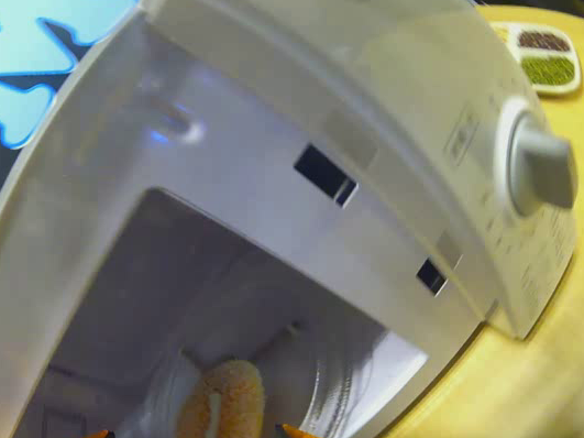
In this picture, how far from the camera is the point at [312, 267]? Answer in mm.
Maybe 112mm.

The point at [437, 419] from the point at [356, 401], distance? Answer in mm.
~61mm

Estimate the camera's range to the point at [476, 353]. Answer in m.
The point at [476, 353] sits about 0.187m away.

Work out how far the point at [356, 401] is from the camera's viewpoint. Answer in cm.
About 16.8cm.

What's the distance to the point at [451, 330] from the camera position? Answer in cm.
Looks like 16.5cm.

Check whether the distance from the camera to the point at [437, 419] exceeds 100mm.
yep

